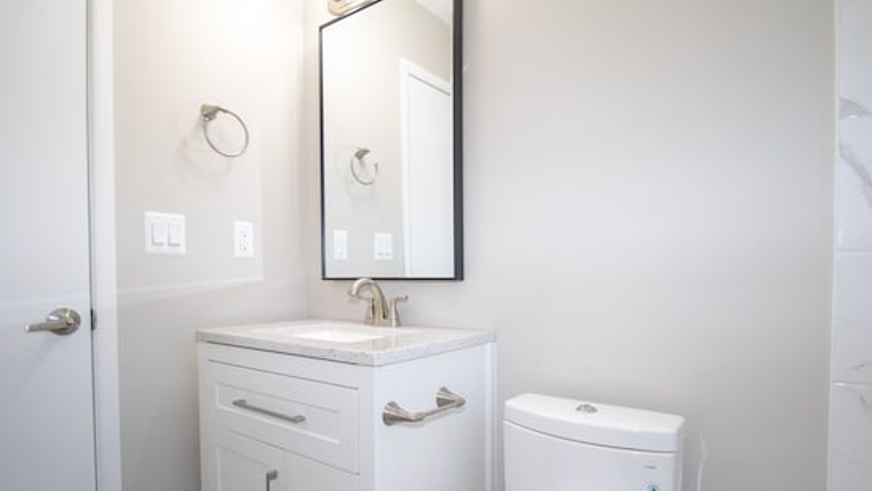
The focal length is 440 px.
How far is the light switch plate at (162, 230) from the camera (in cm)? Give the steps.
Edges: (143, 231), (186, 231)
Actual size ≈ 13.8 cm
Size in pixels = 186 - 143 = 43 px
Distance = focal length * actual size / size in pixels = 440 * 13.8 / 43 = 141.2 cm
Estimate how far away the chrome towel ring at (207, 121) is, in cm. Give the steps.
Edges: (224, 107), (224, 158)
Actual size ≈ 17.4 cm
Size in pixels = 158 - 107 = 51 px
Distance = focal length * actual size / size in pixels = 440 * 17.4 / 51 = 150.1 cm
